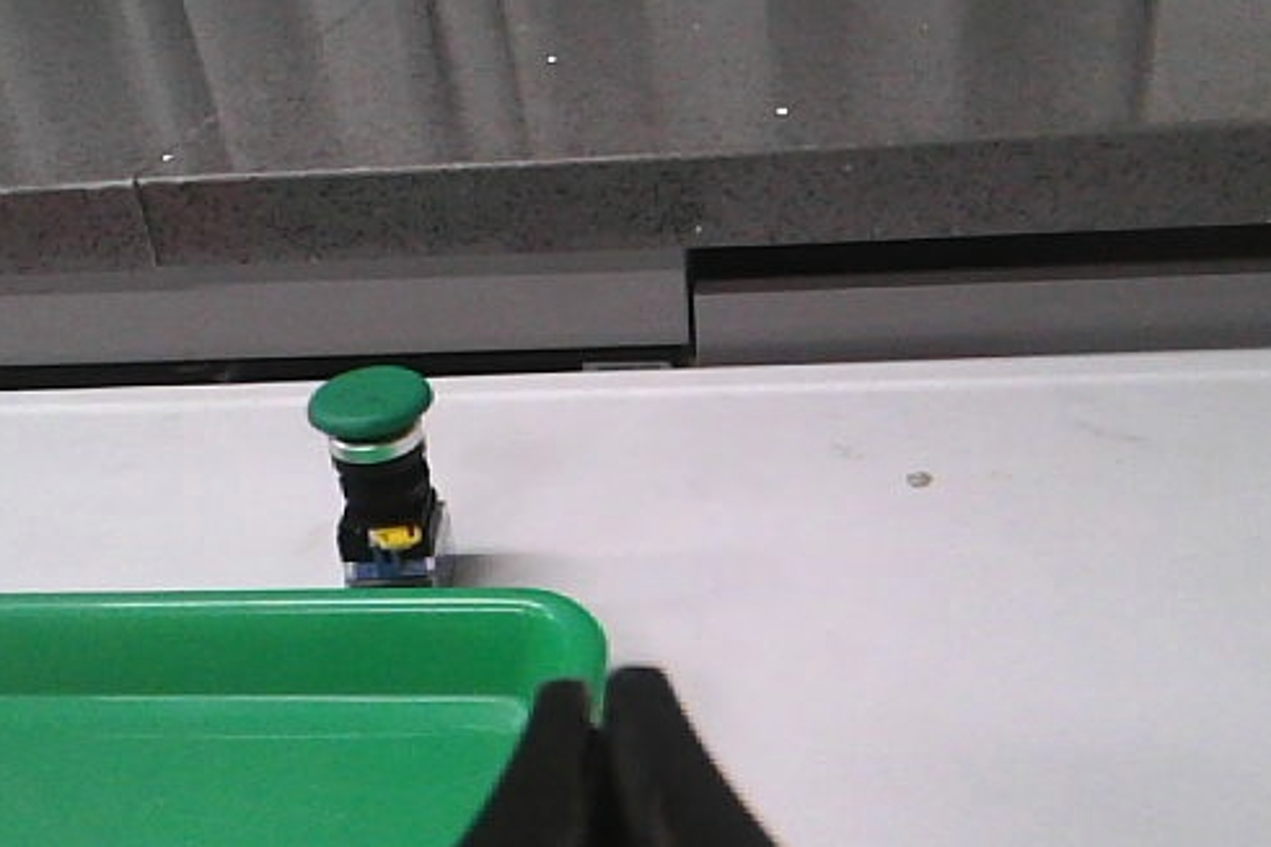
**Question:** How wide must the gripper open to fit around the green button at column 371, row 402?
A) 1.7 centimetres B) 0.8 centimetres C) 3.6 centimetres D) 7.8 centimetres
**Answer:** C)

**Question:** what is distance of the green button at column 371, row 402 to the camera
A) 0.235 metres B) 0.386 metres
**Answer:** B)

